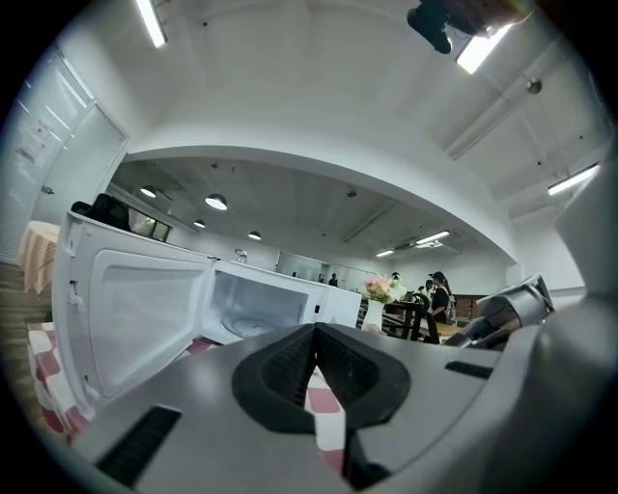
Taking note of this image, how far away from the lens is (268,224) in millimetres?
4427

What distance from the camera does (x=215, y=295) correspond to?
1.366 feet

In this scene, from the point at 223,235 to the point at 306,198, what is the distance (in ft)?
9.507

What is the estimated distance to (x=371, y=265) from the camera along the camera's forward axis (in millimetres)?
4502

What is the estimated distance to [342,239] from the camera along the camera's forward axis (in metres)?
4.574

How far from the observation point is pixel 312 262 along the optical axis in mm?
4337

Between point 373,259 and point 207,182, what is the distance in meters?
5.415

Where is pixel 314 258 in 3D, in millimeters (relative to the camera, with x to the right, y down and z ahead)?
(122, 315, 4395)

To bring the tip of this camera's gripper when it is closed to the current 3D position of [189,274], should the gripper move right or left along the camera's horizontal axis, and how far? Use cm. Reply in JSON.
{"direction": "left", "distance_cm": 28.7}

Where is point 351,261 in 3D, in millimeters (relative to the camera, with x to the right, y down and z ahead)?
(1318, 450, 4494)

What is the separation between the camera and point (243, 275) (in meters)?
0.375

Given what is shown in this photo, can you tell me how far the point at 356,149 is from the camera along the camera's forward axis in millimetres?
1355

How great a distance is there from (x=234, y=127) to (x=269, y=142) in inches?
21.96

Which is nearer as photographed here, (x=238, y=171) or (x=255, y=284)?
(x=255, y=284)

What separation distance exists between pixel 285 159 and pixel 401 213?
2984mm

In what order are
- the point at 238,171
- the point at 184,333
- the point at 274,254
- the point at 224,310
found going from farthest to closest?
1. the point at 274,254
2. the point at 238,171
3. the point at 224,310
4. the point at 184,333

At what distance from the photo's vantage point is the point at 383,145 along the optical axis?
1.405 m

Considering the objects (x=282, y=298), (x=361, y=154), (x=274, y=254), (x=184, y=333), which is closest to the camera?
(x=184, y=333)

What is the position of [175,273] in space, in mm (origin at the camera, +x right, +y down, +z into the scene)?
(-262, 50, 221)

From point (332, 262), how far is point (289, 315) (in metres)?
3.893

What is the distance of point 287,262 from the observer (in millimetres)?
4278

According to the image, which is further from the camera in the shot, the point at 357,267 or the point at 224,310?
the point at 357,267

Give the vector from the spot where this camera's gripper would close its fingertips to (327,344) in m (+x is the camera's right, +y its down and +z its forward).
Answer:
(0.004, 0.011, -0.025)

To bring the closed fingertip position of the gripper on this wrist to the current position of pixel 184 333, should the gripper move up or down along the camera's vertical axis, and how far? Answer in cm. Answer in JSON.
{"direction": "down", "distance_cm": 16.0}

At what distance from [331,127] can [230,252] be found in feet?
13.695

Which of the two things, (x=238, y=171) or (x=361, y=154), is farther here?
(x=238, y=171)

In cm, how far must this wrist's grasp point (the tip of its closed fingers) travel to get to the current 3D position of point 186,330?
39.5
